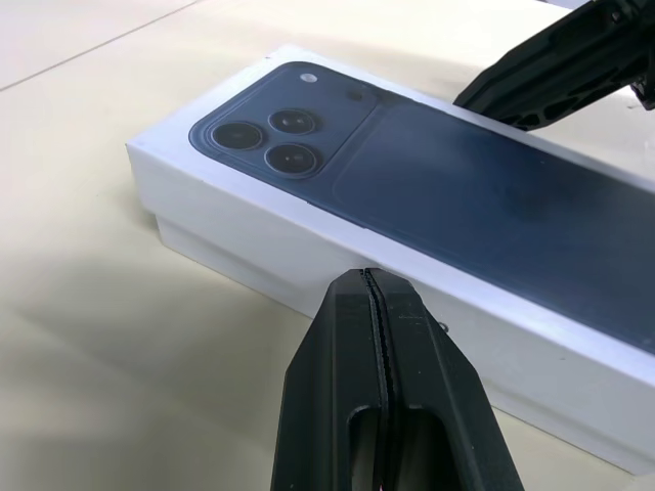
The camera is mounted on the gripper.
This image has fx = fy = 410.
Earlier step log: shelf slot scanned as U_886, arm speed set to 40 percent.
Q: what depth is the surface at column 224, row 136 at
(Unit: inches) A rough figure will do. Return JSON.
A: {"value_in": 5}
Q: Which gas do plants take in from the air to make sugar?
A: Carbon dioxide
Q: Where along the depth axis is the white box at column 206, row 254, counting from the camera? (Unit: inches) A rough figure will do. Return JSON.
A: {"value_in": 5}
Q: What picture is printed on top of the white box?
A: It shows the back of a dark blue phone with three camera lenses.
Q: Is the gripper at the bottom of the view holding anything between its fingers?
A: No, nothing between them
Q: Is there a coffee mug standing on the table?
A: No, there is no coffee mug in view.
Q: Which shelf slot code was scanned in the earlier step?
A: U_886
